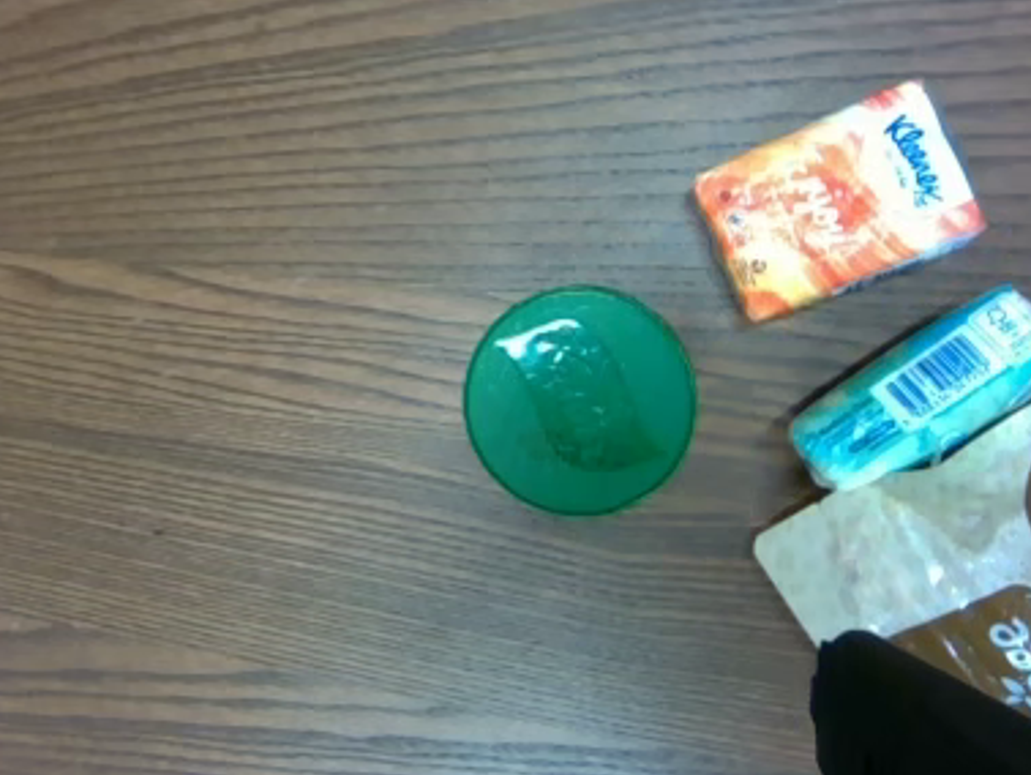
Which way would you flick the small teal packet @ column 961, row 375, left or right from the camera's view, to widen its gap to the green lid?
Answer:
right
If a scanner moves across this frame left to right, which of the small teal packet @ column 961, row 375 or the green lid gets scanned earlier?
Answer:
the green lid
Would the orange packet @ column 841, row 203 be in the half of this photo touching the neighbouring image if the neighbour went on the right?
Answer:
yes
